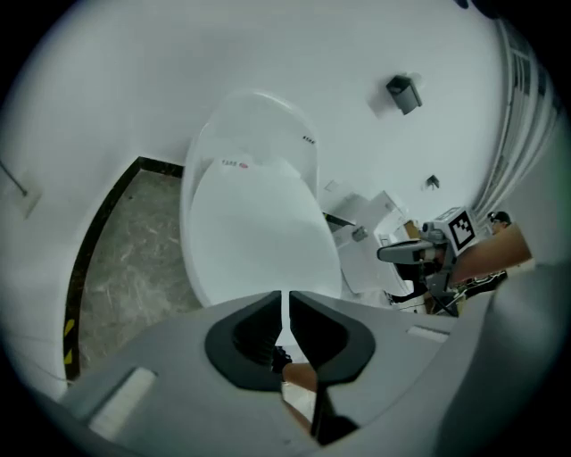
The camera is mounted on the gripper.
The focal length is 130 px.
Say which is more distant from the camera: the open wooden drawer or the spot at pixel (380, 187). can't see any open wooden drawer
Depth to the spot at pixel (401, 183), please. about 103.4 cm
Do you have the lid in sight? (Y/N) Y
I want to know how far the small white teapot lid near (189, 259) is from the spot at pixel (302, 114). can't see any small white teapot lid
